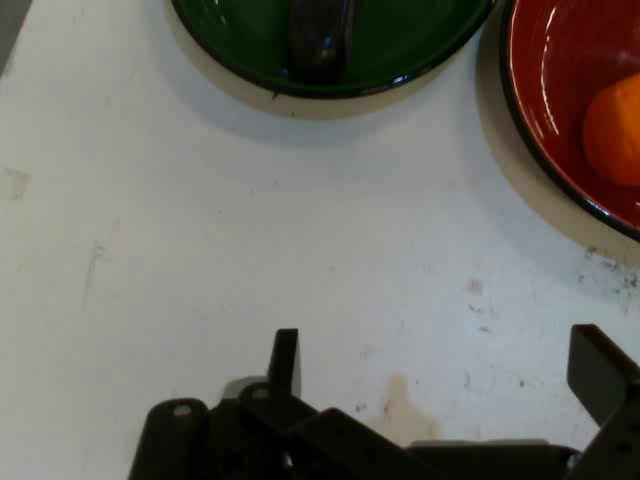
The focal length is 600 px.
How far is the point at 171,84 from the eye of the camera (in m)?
0.407

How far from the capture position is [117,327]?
0.373 meters

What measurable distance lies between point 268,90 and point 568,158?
186 mm

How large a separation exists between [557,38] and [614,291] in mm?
164

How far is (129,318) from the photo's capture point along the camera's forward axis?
1.227ft

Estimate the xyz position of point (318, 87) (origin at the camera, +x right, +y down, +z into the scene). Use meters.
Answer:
(-0.001, -0.092, 0.366)

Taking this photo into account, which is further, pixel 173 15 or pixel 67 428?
pixel 173 15

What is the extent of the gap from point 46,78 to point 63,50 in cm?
2.3

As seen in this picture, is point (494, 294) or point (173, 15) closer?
point (494, 294)

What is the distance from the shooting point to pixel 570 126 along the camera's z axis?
37.8 cm

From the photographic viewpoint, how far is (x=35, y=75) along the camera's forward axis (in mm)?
414

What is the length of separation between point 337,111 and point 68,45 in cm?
19.1

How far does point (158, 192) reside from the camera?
0.391 m

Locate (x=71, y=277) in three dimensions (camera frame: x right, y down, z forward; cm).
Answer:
(-15.6, 2.4, 38.2)

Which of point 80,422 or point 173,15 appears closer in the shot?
point 80,422

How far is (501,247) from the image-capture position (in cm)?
37.0

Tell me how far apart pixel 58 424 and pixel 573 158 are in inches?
13.68

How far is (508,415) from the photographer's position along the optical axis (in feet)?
1.144

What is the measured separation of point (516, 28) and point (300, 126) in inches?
5.67

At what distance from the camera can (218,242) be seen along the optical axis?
15.00 inches

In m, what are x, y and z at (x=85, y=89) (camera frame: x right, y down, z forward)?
(-0.158, -0.101, 0.410)
